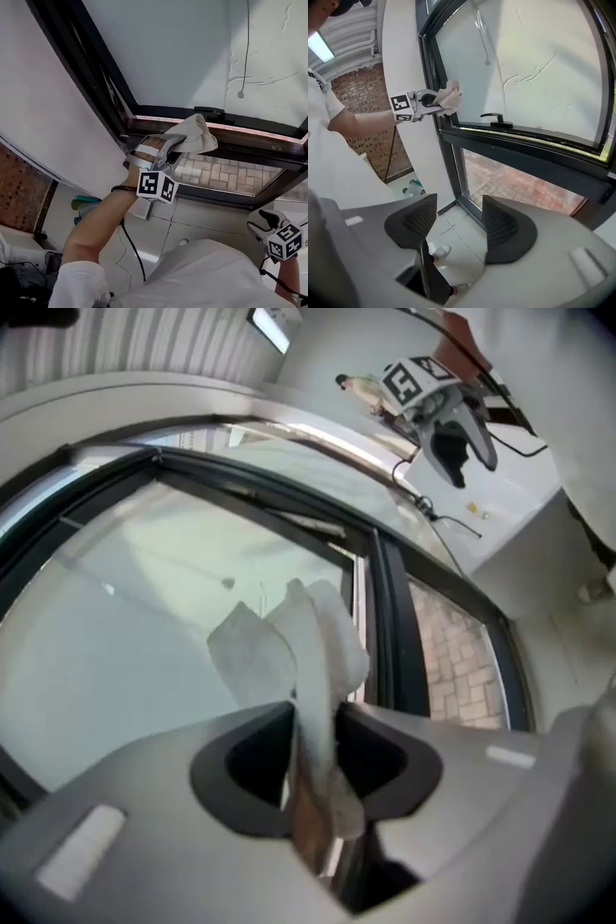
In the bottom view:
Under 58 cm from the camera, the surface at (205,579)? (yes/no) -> yes
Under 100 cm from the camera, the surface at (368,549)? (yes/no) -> yes
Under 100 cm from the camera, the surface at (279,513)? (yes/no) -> yes
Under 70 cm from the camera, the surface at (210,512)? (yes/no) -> yes
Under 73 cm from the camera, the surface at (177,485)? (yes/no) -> yes
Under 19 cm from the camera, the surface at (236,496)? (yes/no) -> no
